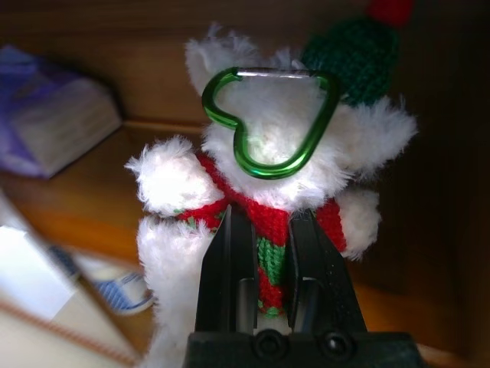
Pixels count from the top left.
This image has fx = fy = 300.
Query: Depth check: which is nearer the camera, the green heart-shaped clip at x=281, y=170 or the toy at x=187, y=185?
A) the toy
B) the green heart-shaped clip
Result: B
